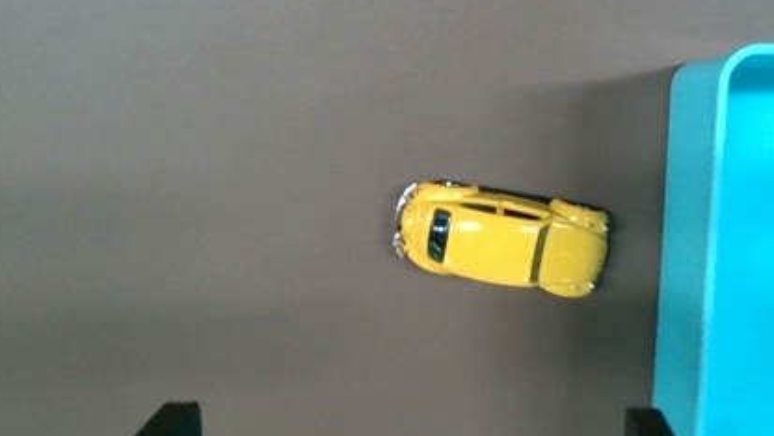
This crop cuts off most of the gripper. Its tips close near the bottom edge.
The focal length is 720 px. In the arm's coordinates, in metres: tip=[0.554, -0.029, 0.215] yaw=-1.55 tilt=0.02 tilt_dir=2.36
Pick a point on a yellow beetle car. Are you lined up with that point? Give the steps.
Yellow beetle car: at (503, 237)
Spot straight below the gripper: (447, 233)
Gap right in the image ≈ 0.027 m
Gap up in the image ≈ -0.002 m
Image right, in the arm's axes = (cos(yaw), sin(yaw)) = (cos(-1.55), sin(-1.55)) = (0.021, -1.000)
Image up, in the arm's axes = (-sin(yaw), cos(yaw)) = (1.000, 0.021)
Move = gap right × image right + gap up × image up = 0.027 × (0.021, -1.000) + (-0.002) × (1.000, 0.021) = (-0.001, -0.027) m
Goal = tip + move = (0.554, -0.029) + (-0.001, -0.027) = (0.553, -0.056) m
Distance to move = √((-0.001)² + (-0.027)²) = 0.027 m
Lined up (within 0.02 m)? 0.027 ≥ 0.02, so no
